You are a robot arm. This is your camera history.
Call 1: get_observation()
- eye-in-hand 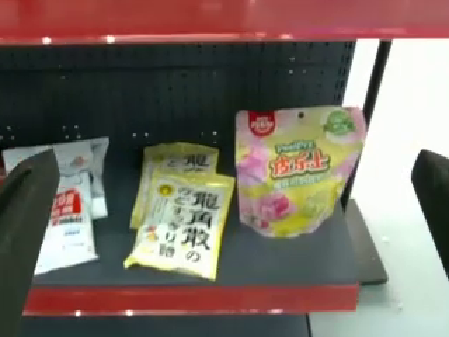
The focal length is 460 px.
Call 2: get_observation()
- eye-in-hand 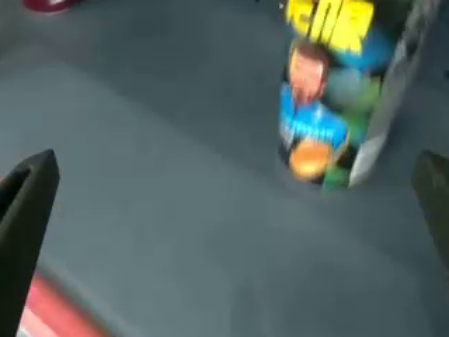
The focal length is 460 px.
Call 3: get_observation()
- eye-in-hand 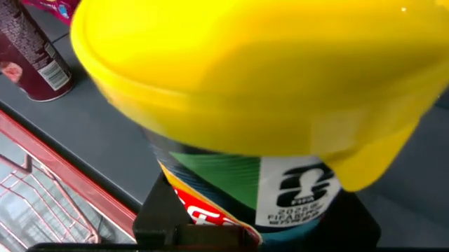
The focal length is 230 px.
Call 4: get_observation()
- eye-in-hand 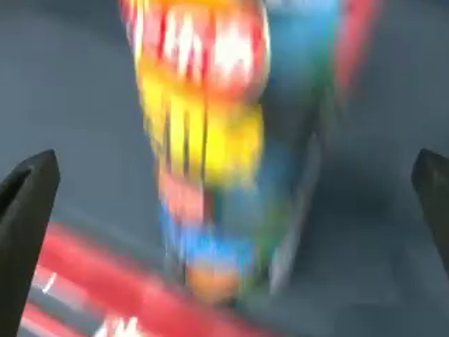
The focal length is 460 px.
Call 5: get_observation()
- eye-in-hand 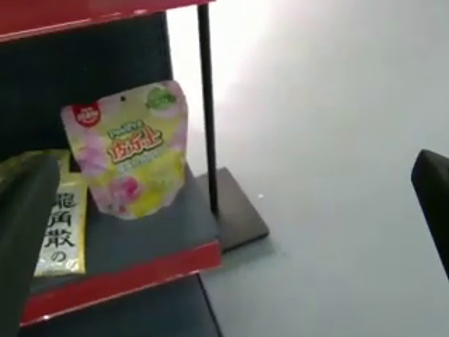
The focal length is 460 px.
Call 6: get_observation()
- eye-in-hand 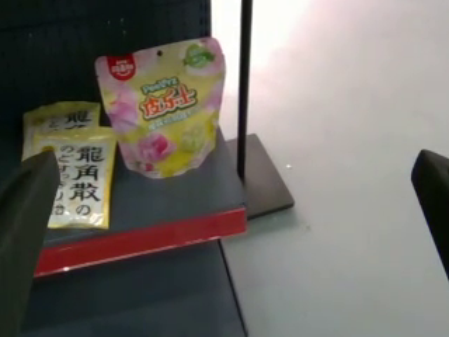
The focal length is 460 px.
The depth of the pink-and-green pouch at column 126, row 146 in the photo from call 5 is 25.8 inches.
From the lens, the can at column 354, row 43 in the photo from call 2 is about 8.5 inches away.
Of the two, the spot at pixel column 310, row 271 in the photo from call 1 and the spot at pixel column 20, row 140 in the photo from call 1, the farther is the spot at pixel column 20, row 140 in the photo from call 1.
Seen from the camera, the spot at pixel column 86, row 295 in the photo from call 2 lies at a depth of 10.5 inches.
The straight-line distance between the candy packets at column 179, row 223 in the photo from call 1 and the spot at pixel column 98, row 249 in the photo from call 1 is 4.9 inches.
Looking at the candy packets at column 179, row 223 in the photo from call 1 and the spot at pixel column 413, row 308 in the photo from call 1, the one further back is the spot at pixel column 413, row 308 in the photo from call 1.
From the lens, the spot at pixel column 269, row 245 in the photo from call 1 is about 27.6 inches away.
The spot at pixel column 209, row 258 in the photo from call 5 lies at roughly 27.8 inches from the camera.
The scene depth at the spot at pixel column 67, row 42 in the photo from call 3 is 15.5 inches.
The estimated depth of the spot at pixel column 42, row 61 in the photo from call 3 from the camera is 10.7 inches.
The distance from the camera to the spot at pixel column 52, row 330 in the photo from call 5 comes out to 40.2 inches.
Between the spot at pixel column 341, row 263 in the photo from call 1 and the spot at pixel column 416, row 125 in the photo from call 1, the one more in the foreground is the spot at pixel column 341, row 263 in the photo from call 1.
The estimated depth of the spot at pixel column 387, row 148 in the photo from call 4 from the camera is 11.3 inches.
